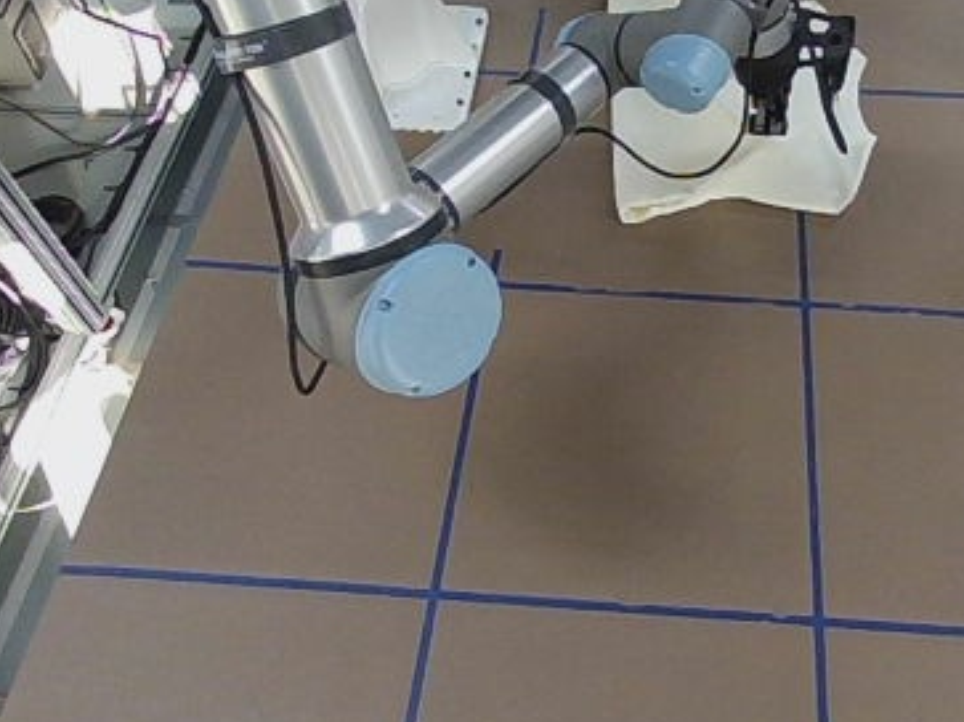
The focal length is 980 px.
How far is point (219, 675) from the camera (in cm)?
96.9
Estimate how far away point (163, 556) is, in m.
1.041
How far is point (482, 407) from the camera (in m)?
1.148
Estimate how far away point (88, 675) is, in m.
0.971
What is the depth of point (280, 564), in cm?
103.5
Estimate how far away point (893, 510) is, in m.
1.074
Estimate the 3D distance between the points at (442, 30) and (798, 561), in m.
0.893
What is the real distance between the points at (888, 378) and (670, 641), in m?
0.412
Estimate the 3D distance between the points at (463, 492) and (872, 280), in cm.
58.0
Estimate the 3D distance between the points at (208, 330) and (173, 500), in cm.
22.6
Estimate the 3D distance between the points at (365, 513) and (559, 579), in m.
0.226
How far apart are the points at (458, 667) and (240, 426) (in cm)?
38.8
